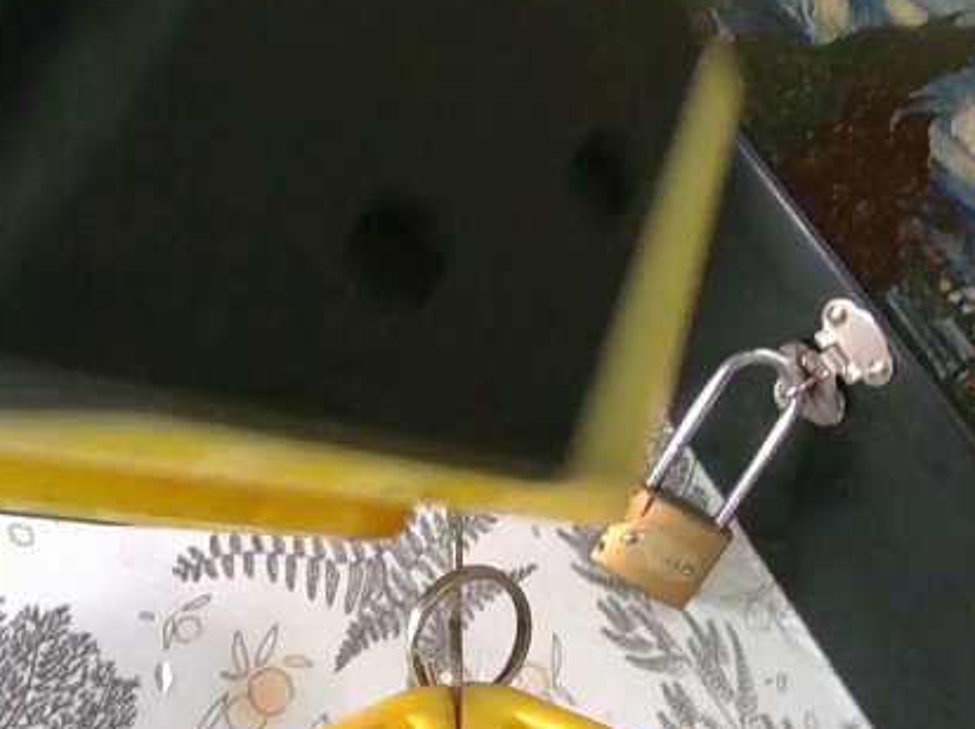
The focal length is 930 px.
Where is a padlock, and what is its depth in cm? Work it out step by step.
Position in the image: (669, 543)
Endpoints: (636, 583), (791, 357)
Apparent size = √((791 − 636)² + (583 − 357)²) = 274 px
True size ≈ 7.2 cm
Depth = focal length × true size ÷ apparent size = 930 × 7.2 ÷ 274 = 24.4 cm
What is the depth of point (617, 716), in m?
0.238
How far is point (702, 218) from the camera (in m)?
0.063
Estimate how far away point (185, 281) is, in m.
0.038
